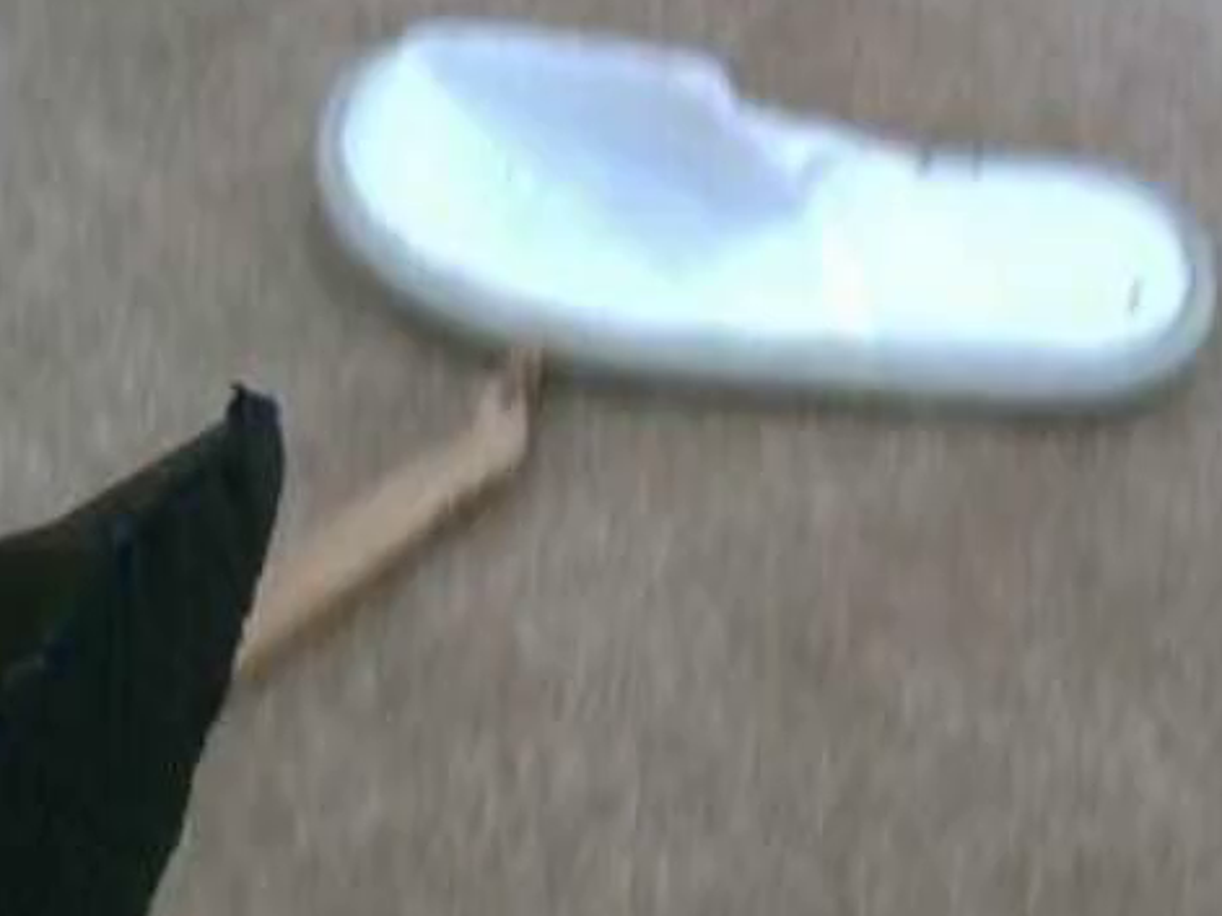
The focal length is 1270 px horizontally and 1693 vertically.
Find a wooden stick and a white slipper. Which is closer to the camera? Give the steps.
Wooden stick: pixel (312, 577), depth ≈ 30.6 cm
White slipper: pixel (572, 195), depth ≈ 38.5 cm
Depths: 30.6 < 38.5
Answer: wooden stick
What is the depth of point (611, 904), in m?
0.274
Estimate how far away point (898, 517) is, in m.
0.345
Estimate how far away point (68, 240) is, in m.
0.394
